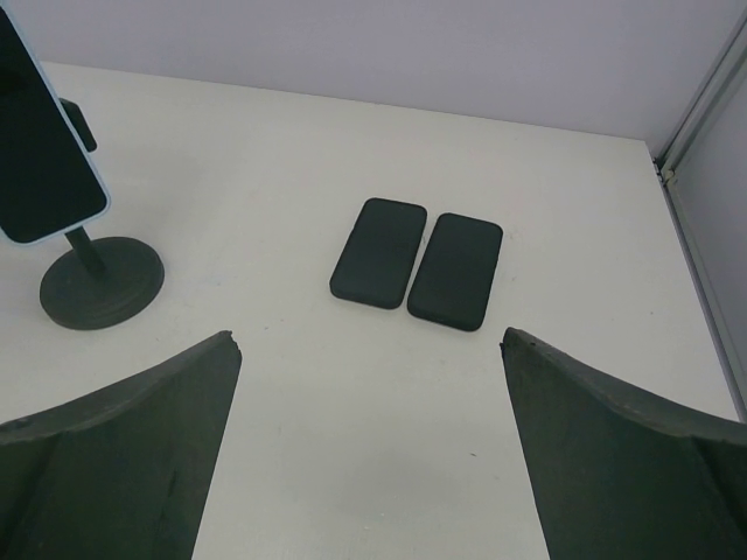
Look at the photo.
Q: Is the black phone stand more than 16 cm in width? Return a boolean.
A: false
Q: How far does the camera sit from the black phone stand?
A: about 43.6 cm
